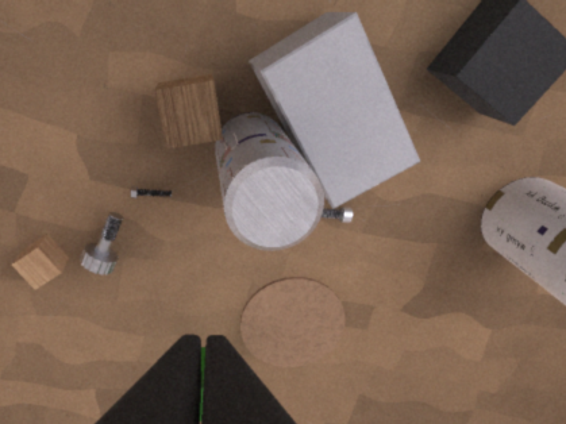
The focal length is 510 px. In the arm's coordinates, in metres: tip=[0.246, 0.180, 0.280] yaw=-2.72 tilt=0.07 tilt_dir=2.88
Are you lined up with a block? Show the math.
Block: pixel (188, 111)
Where the gripper would land: (197, 110)
Gap right in the picture ≈ -0.006 m
Gap up in the picture ≈ -0.001 m
Picture right, in the arm's axes = (cos(yaw), sin(yaw)) = (cos(-2.72), sin(-2.72)) = (-0.912, -0.409)
Picture up, in the arm's axes = (-sin(yaw), cos(yaw)) = (0.409, -0.912)
Move = gap right · picture right + gap up · picture up = -0.006 · (-0.912, -0.409) + (-0.001) · (0.409, -0.912) = (0.005, 0.003) m
Goal = tip + move = (0.246, 0.180) + (0.005, 0.003) = (0.251, 0.183) m
Length of the move = √(0.005² + 0.003²) = 0.006 m
Lined up (within 0.02 m)? 0.006 < 0.02, so yes
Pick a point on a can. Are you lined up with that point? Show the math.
Can: pixel (266, 184)
Where the gripper would land: (197, 110)
Gap right in the picture ≈ 0.035 m
Gap up in the picture ≈ -0.021 m
Picture right, in the arm's axes = (cos(yaw), sin(yaw)) = (cos(-2.72), sin(-2.72)) = (-0.912, -0.409)
Picture up, in the arm's axes = (-sin(yaw), cos(yaw)) = (0.409, -0.912)
Move = gap right · picture right + gap up · picture up = 0.035 · (-0.912, -0.409) + (-0.021) · (0.409, -0.912) = (-0.041, 0.005) m
Goal = tip + move = (0.246, 0.180) + (-0.041, 0.005) = (0.205, 0.185) m
Length of the move = √((-0.041)² + 0.005²) = 0.041 m
Lined up (within 0.02 m)? 0.041 ≥ 0.02, so no
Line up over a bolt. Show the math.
Bolt: pixel (147, 192)
Where the gripper would land: (197, 110)
Gap right in the picture ≈ -0.038 m
Gap up in the picture ≈ -0.068 m
Picture right, in the arm's axes = (cos(yaw), sin(yaw)) = (cos(-2.72), sin(-2.72)) = (-0.912, -0.409)
Picture up, in the arm's axes = (-sin(yaw), cos(yaw)) = (0.409, -0.912)
Move = gap right · picture right + gap up · picture up = -0.038 · (-0.912, -0.409) + (-0.068) · (0.409, -0.912) = (0.007, 0.078) m
Goal = tip + move = (0.246, 0.180) + (0.007, 0.078) = (0.253, 0.258) m
Length of the move = √(0.007² + 0.078²) = 0.078 m
Lined up before the move (within 0.02 m)? 0.078 ≥ 0.02, so no
